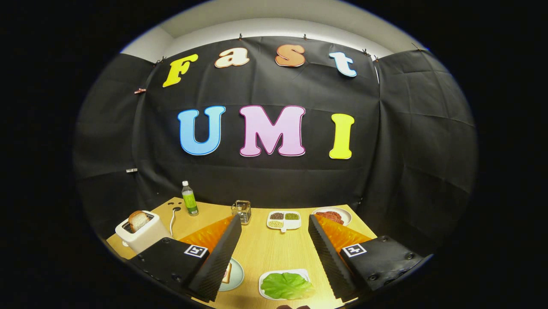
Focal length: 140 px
### depth from camera for the surface at (373, 153)
I need it in m. Return JSON.
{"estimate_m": 0.783}

### Give me the range from the camera to the surface at (229, 130). I need it in m. Return JSON.
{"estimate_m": 0.743}

### does the surface at (286, 110) sit closer to the lens than the small divided dish at (284, 219) does
Return JSON.
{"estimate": false}

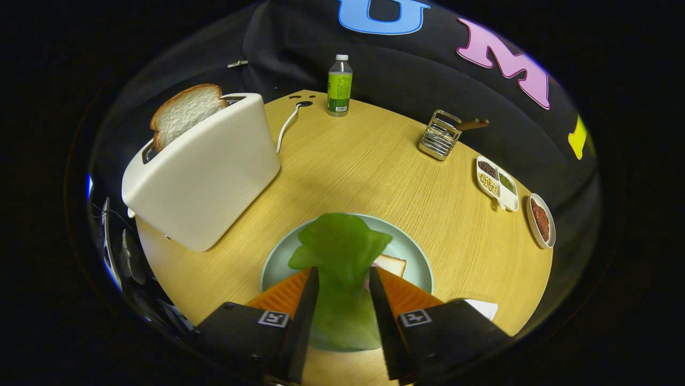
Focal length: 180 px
### depth from camera for the round wooden table at (374, 161)
I need it in m. Return JSON.
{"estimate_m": 0.339}

### Give me the range from the camera to the pale green plate at (415, 263). I need it in m. Return JSON.
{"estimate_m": 0.197}

### does the green-labelled bottle at (340, 85) sit closer to the lens than the surface at (362, 108) does
Return JSON.
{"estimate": true}

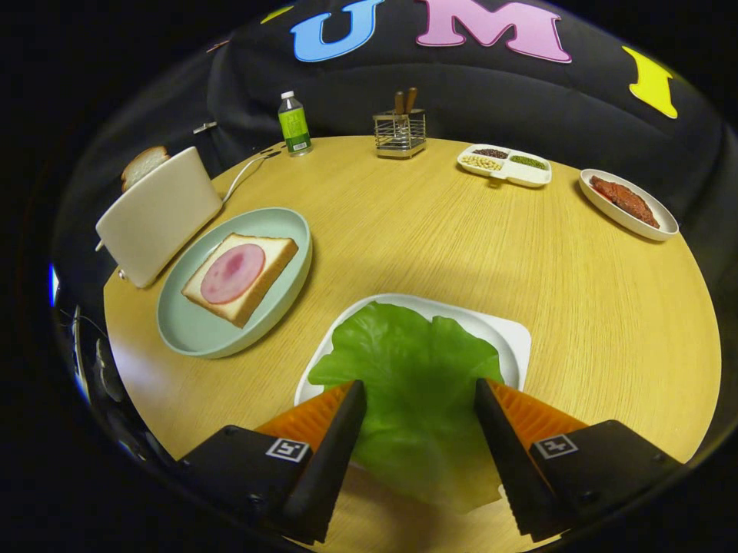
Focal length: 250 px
### depth from camera for the white tray at (513, 338)
I need it in m. Return JSON.
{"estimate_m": 0.153}

### Give me the range from the camera to the surface at (444, 376). I need it in m. Return JSON.
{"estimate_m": 0.137}

### does the leafy greens at (409, 369) sit closer to the lens than the surface at (450, 187) does
Return JSON.
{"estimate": true}

